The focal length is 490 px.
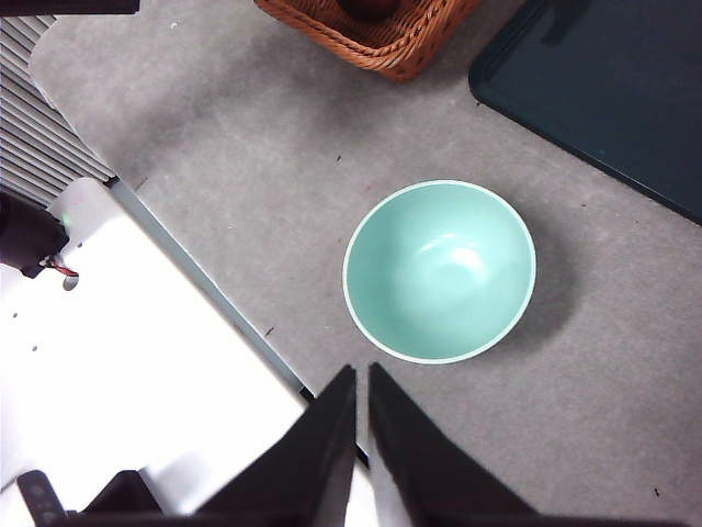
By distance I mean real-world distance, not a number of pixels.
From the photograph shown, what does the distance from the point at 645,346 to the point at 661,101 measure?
0.567 feet

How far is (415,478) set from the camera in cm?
7.4

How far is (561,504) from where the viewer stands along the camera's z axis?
11.37 inches

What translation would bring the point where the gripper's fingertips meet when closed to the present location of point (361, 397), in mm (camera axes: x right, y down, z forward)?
(0, 66, 225)

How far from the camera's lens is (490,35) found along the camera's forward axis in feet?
1.368

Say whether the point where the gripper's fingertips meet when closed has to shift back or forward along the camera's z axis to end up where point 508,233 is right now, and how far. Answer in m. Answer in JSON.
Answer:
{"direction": "forward", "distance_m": 0.200}

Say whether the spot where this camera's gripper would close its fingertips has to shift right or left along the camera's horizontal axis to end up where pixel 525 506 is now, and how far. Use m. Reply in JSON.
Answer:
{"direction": "right", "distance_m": 0.022}

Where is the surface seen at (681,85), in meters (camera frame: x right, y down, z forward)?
(0.224, -0.123, 0.345)

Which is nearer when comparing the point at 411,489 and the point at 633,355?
the point at 411,489

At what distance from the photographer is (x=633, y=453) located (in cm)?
28.6

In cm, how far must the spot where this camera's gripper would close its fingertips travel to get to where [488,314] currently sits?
22.4

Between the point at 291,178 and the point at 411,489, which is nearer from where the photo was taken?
the point at 411,489

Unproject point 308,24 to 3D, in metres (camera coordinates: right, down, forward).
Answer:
(-0.041, -0.192, 0.402)

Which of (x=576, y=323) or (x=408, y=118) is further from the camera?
(x=408, y=118)

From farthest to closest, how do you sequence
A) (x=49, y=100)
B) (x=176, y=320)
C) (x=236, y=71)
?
(x=49, y=100)
(x=236, y=71)
(x=176, y=320)

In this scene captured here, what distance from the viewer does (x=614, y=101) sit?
0.357 meters

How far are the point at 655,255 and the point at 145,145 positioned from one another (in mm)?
467

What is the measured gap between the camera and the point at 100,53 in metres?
0.593

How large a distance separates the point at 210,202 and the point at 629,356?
357 mm

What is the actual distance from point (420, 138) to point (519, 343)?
182mm

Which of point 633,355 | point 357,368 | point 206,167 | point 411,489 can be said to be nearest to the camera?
point 411,489

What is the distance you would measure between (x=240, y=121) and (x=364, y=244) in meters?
0.216

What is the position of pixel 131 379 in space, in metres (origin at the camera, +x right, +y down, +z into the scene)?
(-0.192, 0.099, 0.418)

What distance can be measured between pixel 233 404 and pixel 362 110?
268mm

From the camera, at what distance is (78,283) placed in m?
0.477

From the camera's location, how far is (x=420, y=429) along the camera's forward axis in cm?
8.8

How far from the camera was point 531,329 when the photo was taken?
0.328 meters
